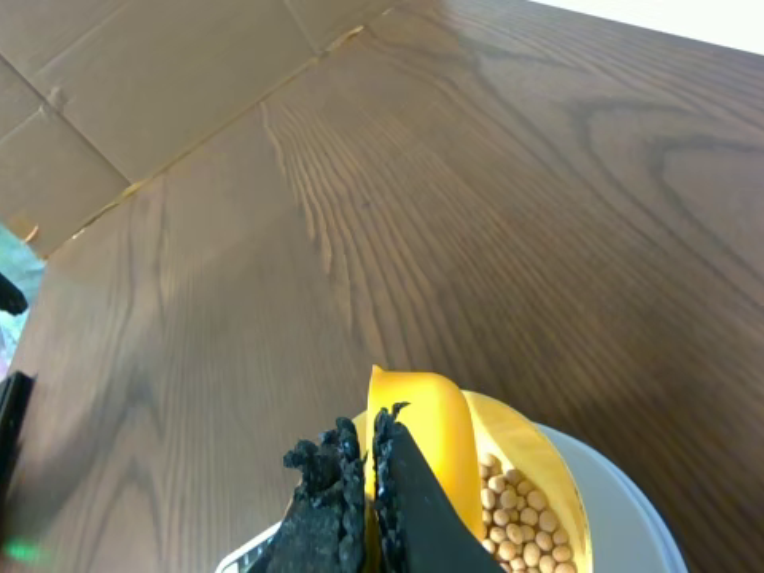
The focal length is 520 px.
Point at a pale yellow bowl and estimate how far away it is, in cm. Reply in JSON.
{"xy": [510, 438], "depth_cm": 19.7}
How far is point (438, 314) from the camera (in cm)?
35.7
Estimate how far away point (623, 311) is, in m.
0.289
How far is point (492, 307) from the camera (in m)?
0.336
